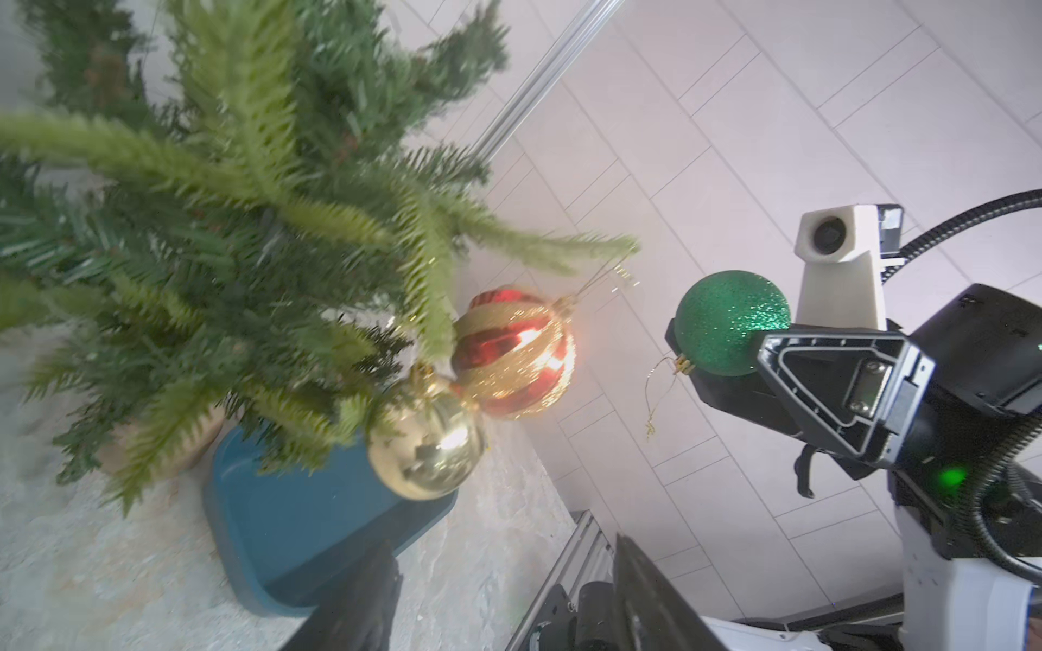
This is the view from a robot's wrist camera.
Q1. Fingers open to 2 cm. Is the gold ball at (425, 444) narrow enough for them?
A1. No.

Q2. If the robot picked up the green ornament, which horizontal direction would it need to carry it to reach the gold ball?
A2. Left.

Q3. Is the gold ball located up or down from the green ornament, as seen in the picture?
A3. Down.

